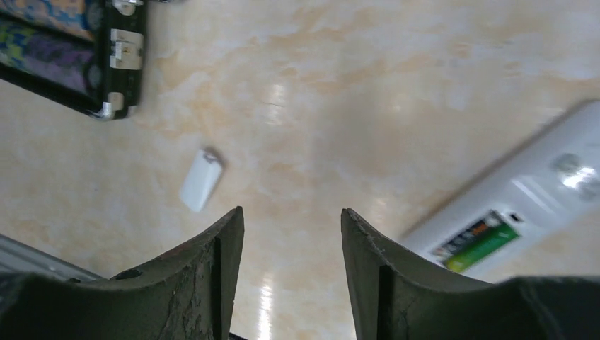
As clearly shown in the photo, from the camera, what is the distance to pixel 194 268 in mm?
78

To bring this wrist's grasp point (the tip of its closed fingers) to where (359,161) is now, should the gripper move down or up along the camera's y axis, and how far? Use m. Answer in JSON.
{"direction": "up", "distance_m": 0.028}

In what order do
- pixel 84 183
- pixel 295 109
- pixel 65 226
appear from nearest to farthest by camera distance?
pixel 295 109
pixel 84 183
pixel 65 226

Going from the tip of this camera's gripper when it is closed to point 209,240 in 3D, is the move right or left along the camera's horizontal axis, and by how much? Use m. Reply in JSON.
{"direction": "left", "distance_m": 0.026}

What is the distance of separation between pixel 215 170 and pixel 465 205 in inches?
7.24

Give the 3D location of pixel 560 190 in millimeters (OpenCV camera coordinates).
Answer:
(138, 10, 160)

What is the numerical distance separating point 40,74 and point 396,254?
12.04 inches

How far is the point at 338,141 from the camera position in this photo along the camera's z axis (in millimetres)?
216

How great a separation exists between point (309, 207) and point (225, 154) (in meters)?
0.083

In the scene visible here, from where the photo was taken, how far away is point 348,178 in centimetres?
22.0

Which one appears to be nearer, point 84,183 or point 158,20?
point 158,20

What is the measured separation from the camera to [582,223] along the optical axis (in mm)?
174

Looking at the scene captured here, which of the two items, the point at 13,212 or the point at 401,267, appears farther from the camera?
the point at 13,212

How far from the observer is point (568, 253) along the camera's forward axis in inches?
7.10

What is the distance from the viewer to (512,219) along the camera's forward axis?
0.168m

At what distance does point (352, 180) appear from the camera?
0.219 m

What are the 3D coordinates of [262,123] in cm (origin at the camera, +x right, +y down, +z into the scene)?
(-2.9, -3.7, 23.5)

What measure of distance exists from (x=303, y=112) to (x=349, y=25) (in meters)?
0.064

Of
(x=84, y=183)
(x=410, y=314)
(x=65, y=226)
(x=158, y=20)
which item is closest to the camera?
(x=410, y=314)

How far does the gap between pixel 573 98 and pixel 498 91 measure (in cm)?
3.6

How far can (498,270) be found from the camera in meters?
0.197

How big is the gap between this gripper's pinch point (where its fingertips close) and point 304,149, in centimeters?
8.7

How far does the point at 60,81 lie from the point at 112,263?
0.206 m

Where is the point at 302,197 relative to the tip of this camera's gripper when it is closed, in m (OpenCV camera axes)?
(0.006, -0.001, 0.088)

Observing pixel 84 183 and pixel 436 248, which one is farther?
pixel 84 183

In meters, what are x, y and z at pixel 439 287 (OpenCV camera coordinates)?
(0.028, 0.023, 0.061)

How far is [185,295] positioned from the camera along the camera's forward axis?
2.76 inches
